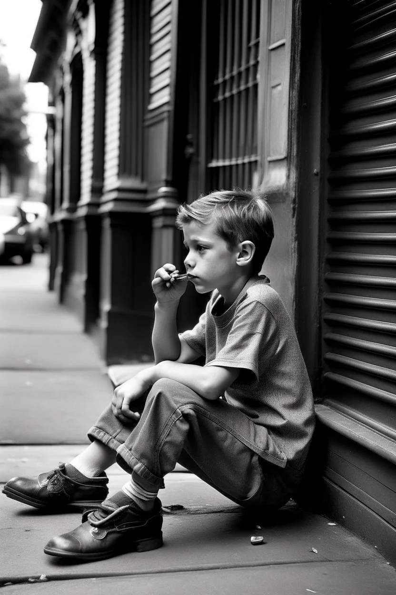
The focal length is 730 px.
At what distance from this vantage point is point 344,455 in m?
2.83

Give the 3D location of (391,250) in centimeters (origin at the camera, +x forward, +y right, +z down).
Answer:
(274, 73, -18)

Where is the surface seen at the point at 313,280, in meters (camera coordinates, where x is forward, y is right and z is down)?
(3.16, 0.50, -0.07)

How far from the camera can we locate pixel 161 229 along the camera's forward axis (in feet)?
20.5

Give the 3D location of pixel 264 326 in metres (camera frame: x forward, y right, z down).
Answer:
(2.63, 0.24, 0.11)

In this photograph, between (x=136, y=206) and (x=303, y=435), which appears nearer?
(x=303, y=435)

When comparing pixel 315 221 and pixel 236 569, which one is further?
pixel 315 221

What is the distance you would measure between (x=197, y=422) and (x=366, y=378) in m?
0.76

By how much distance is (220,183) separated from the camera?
5.43 m

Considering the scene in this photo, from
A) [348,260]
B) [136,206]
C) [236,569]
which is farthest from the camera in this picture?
[136,206]

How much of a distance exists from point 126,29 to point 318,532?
216 inches

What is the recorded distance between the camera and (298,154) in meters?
3.16

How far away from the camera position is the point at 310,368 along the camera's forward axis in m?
3.17

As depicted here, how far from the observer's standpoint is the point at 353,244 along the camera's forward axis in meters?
2.98

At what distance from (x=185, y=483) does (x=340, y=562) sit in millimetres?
1182

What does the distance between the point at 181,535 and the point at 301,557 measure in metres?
0.48

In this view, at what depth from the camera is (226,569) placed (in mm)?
2457

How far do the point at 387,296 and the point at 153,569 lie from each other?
4.26 ft

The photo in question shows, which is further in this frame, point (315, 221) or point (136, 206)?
point (136, 206)

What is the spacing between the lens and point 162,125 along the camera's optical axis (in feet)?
20.9

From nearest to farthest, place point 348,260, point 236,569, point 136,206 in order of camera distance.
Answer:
point 236,569 → point 348,260 → point 136,206

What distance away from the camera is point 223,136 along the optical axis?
5.36 metres

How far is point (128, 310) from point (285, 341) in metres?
4.30
